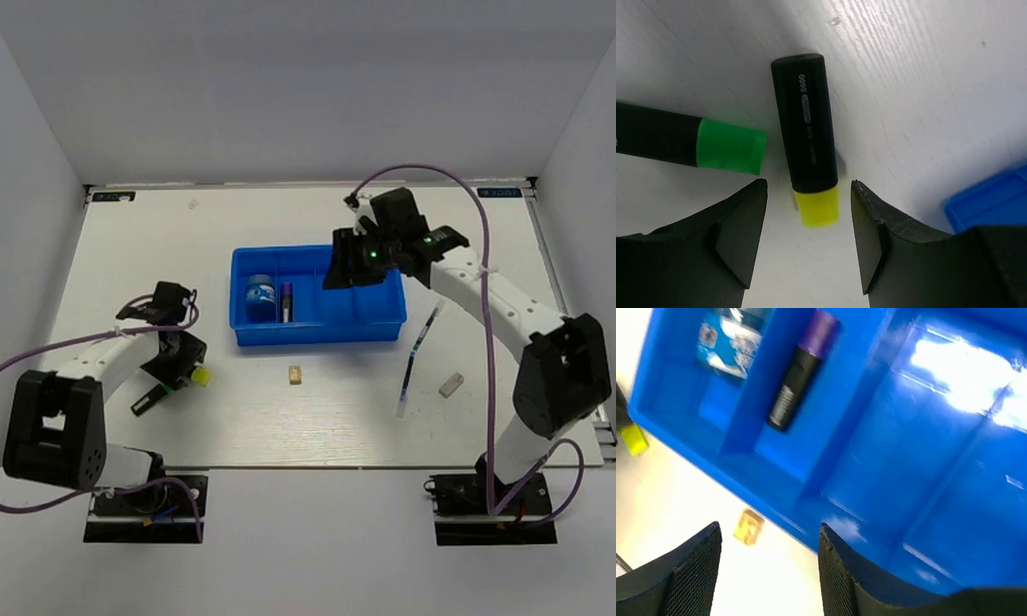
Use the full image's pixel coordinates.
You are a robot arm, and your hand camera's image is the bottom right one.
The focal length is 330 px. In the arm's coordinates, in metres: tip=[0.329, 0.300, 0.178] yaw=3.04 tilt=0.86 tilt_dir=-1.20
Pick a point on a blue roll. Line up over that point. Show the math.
Blue roll: at (730, 328)
Where the gripper would land: (860, 490)
Gap right in the image ≈ -0.086 m
Gap up in the image ≈ 0.128 m
Image right, in the arm's axes = (cos(yaw), sin(yaw)) = (cos(3.04), sin(3.04)) = (-0.995, 0.101)
Image up, in the arm's axes = (-sin(yaw), cos(yaw)) = (-0.101, -0.995)
Move = gap right · image right + gap up · image up = -0.086 · (-0.995, 0.101) + 0.128 · (-0.101, -0.995) = (0.073, -0.136) m
Goal = tip + move = (0.329, 0.300) + (0.073, -0.136) = (0.402, 0.164) m
Length of the move = √(0.073² + (-0.136)²) = 0.154 m
Lined up before the move (within 0.02 m)? 0.154 ≥ 0.02, so no
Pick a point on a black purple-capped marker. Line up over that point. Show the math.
Black purple-capped marker: at (797, 376)
Where the gripper would land: (860, 490)
Gap right in the image ≈ -0.051 m
Gap up in the image ≈ 0.098 m
Image right, in the arm's axes = (cos(yaw), sin(yaw)) = (cos(3.04), sin(3.04)) = (-0.995, 0.101)
Image up, in the arm's axes = (-sin(yaw), cos(yaw)) = (-0.101, -0.995)
Move = gap right · image right + gap up · image up = -0.051 · (-0.995, 0.101) + 0.098 · (-0.101, -0.995) = (0.041, -0.103) m
Goal = tip + move = (0.329, 0.300) + (0.041, -0.103) = (0.370, 0.197) m
Length of the move = √(0.041² + (-0.103)²) = 0.111 m
Lined up before the move (within 0.02 m)? 0.111 ≥ 0.02, so no
